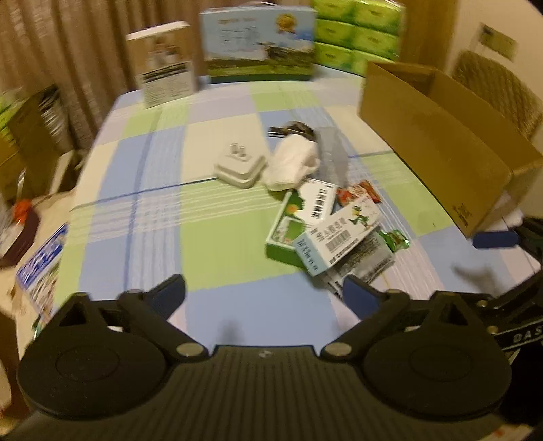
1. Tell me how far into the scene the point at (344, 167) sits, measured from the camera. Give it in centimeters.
About 31.8cm.
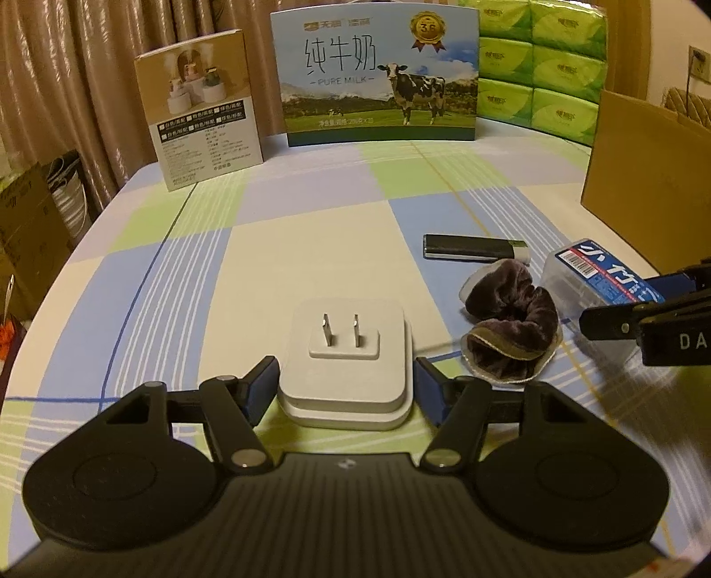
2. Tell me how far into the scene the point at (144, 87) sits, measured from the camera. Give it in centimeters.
About 27.9cm.
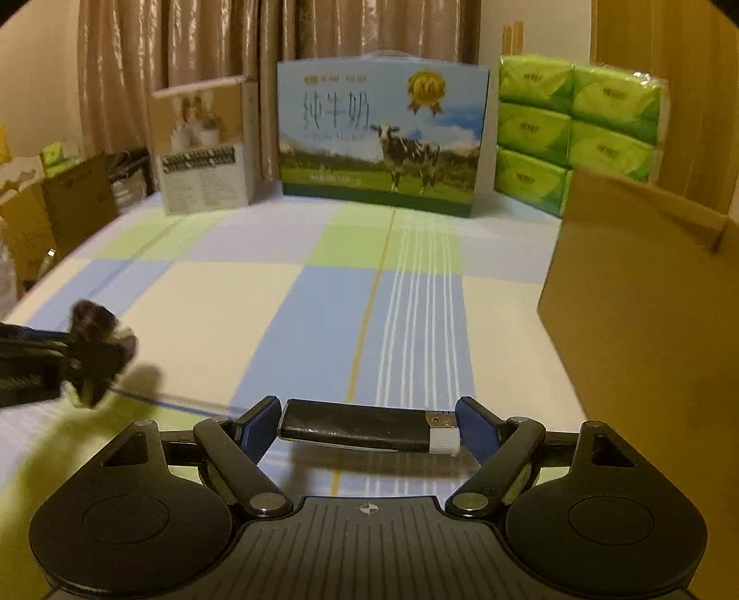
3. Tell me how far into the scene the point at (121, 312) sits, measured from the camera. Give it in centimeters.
About 25.3cm.
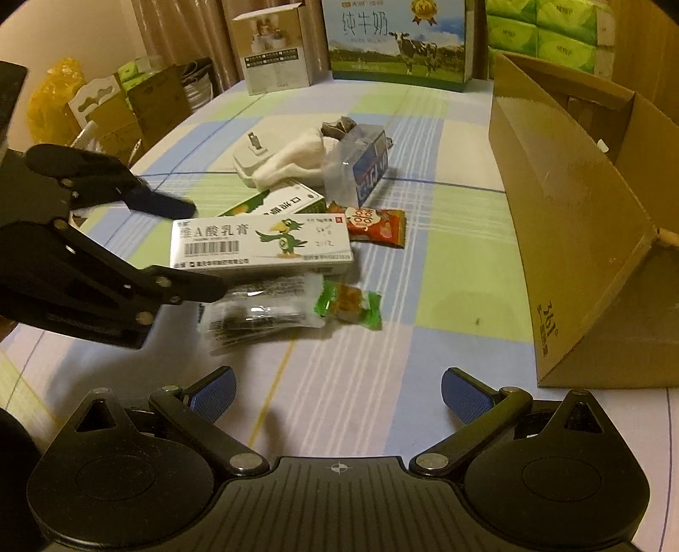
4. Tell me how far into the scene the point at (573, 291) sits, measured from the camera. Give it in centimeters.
About 13.2cm.
